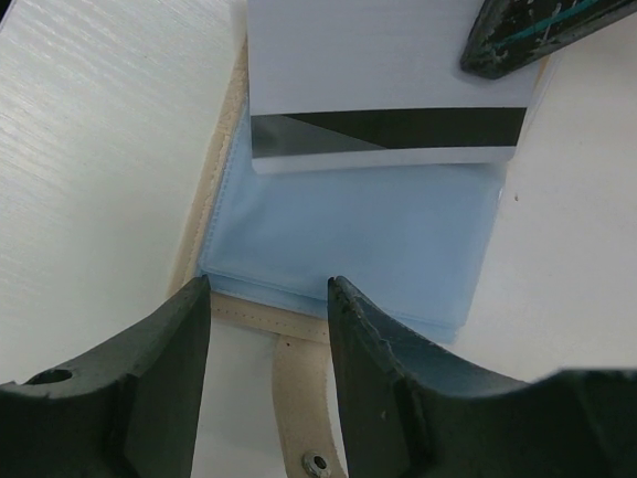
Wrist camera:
distance the point at column 422, row 125 to the point at column 602, row 271 (mm) = 116
shallower of the point at column 66, row 337 and the point at column 353, row 310 = point at column 353, row 310
depth reading for the point at column 392, row 378 (mm) = 73
3D distance between the point at column 392, row 378 and the point at column 633, row 183 (mm) = 180
